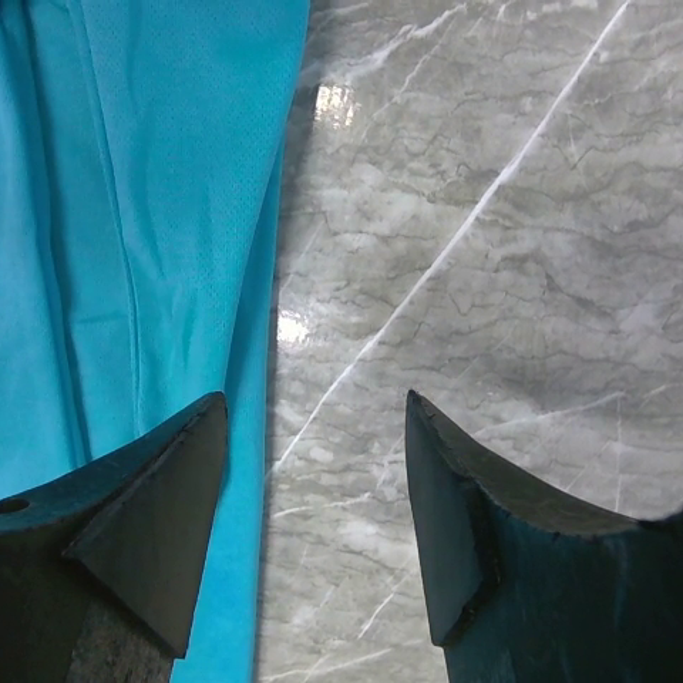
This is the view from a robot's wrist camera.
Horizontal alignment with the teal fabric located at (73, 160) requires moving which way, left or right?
Left
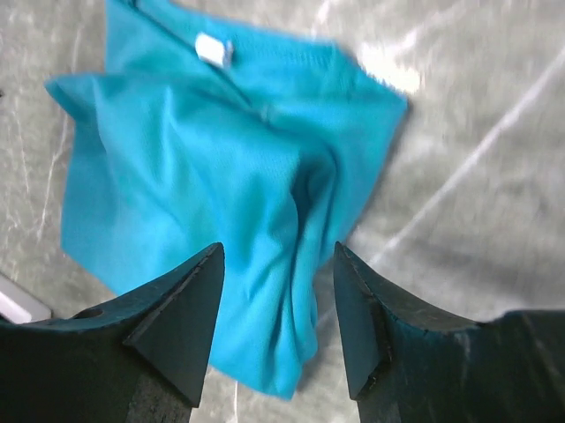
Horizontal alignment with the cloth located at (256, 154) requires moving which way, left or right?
Left
